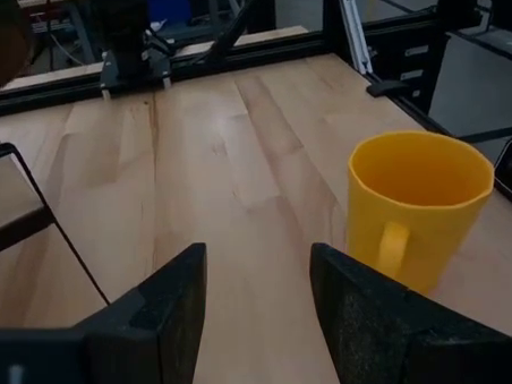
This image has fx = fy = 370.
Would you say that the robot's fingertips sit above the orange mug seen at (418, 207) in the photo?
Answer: No
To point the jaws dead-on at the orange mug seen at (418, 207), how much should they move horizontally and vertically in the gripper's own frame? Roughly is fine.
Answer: Right: 10cm, then down: 2cm
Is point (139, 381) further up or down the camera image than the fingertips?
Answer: Down
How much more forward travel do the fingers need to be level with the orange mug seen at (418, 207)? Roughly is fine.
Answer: 10cm
